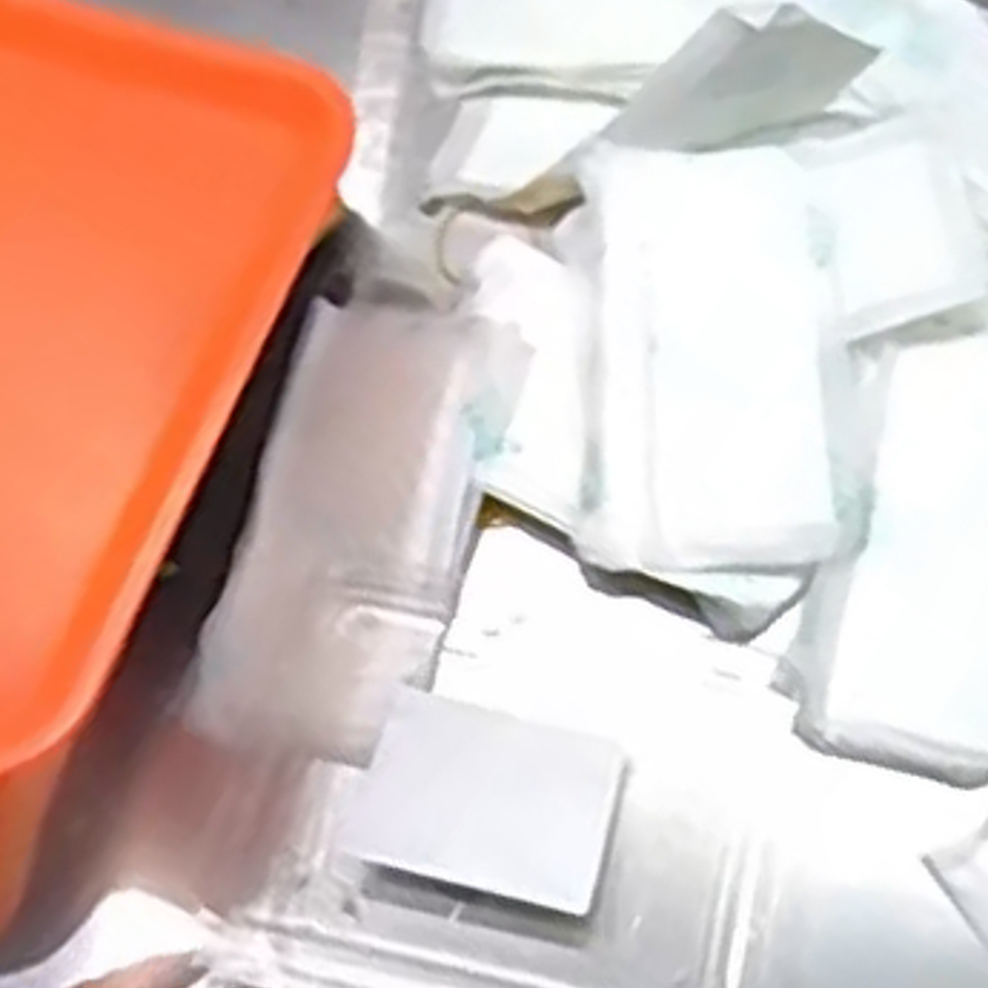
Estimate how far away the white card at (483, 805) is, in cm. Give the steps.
Edges: (360, 774), (611, 840)
Physical span ≈ 8.5 cm
Span in the image = √((611 - 360)² + (840 - 774)²) = 260 px
Focal length ≈ 1600 px
Depth = focal length × physical span / span in the image = 1600 × 8.5 / 260 = 52.3 cm
